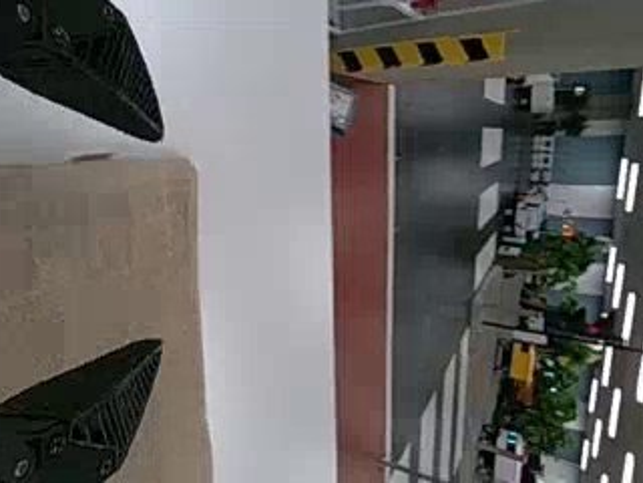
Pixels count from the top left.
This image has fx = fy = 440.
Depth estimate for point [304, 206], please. 50 cm
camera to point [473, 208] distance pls 589 cm
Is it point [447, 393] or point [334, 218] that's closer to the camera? point [334, 218]
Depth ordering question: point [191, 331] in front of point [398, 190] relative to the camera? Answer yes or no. yes
